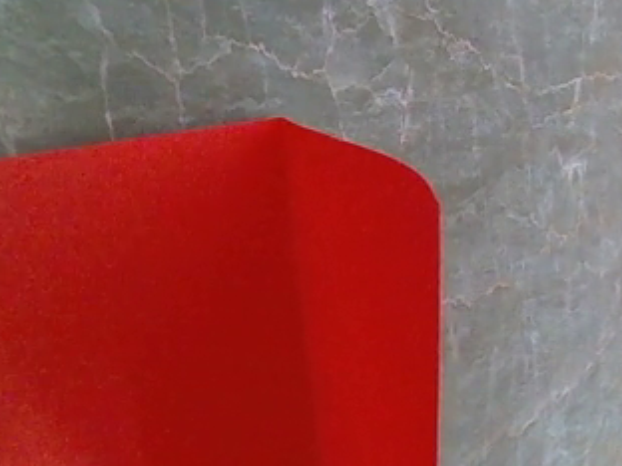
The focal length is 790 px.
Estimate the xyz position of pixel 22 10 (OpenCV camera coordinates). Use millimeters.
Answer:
(-38, -30, 114)

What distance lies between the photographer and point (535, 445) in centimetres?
28.3

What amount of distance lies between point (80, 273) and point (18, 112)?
0.077 feet

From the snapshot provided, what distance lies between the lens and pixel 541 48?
258mm

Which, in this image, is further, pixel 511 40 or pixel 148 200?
pixel 511 40

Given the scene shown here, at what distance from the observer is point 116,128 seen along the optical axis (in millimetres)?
127

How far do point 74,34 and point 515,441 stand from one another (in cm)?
20.6

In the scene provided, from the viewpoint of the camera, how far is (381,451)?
0.148 metres

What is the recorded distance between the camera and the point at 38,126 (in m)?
0.116

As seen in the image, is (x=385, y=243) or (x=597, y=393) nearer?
(x=385, y=243)

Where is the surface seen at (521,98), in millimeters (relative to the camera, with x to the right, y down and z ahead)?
(68, -43, 249)

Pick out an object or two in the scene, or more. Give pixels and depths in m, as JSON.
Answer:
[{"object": "sheet", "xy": [96, 453], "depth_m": 0.121}]

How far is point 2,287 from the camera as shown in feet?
0.357

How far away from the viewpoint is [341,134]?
6.81 inches

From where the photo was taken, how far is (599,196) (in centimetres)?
32.1

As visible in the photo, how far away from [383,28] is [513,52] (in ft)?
0.242

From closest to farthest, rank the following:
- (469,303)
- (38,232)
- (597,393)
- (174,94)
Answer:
(38,232)
(174,94)
(469,303)
(597,393)

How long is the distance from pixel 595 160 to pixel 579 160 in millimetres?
20
